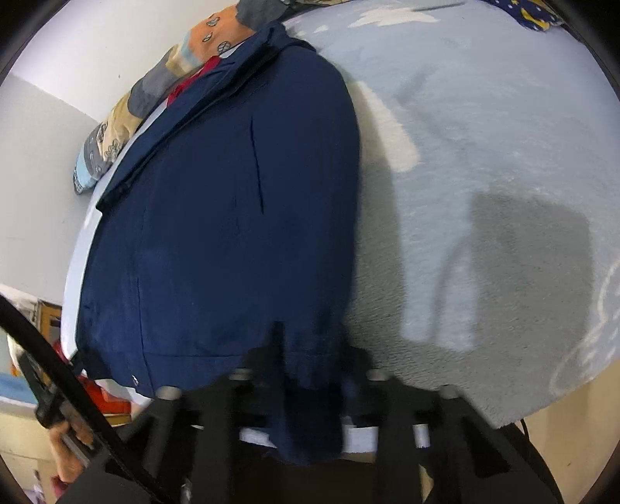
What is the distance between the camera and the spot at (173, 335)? 17.8 cm
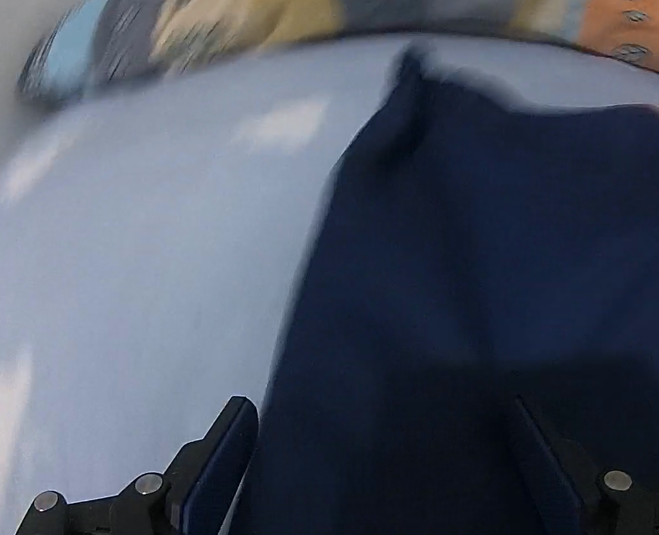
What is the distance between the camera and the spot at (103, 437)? 12.9 cm
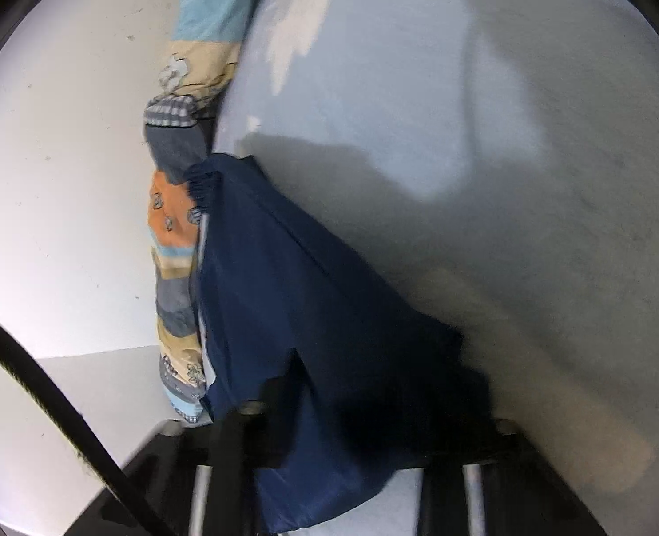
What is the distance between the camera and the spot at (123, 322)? 111.6 cm
